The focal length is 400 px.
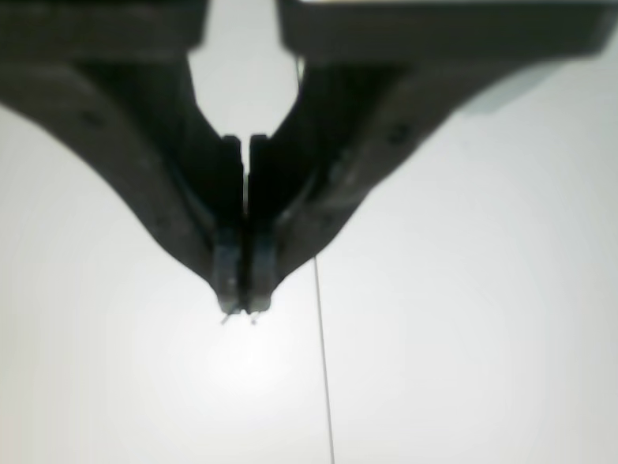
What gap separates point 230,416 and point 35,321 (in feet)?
0.574

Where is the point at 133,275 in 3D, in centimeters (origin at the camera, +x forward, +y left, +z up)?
(24.1, 10.9, -2.8)

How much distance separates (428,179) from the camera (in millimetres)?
170

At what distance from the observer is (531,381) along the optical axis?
17.4cm

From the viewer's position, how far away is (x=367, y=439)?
0.205 meters

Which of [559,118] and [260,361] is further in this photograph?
[260,361]

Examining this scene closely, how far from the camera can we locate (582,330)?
164 mm

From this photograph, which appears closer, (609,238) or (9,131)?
(609,238)

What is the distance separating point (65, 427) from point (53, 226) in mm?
162

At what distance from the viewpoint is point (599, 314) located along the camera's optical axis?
0.162 metres

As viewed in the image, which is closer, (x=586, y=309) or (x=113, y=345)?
(x=586, y=309)

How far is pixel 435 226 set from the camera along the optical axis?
17.3 cm

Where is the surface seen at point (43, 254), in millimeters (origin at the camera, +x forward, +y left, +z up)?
(267, 186, -16)

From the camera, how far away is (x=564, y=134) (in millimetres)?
154

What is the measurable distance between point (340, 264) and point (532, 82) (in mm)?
93

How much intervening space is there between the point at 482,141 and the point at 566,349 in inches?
3.18

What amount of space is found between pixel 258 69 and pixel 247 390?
0.169 meters

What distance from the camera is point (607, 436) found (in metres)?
0.168

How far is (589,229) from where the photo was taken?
15.7 centimetres

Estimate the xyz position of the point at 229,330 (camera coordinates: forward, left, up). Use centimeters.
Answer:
(22.2, 4.4, -5.6)

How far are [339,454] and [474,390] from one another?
2.99 inches
